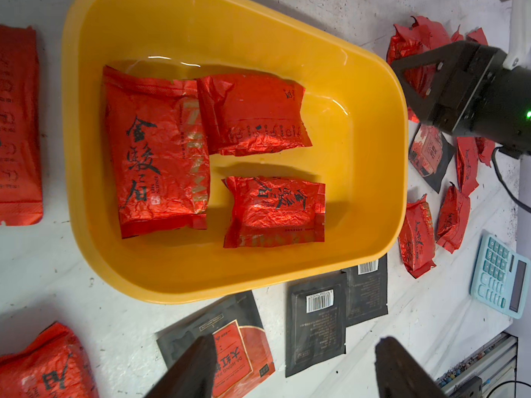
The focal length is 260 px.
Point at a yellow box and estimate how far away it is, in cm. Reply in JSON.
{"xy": [190, 24], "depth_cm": 15.8}
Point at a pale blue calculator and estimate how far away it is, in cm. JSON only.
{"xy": [501, 278], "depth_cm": 50.0}
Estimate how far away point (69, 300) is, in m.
0.164
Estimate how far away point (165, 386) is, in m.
0.070
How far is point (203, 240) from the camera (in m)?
0.205
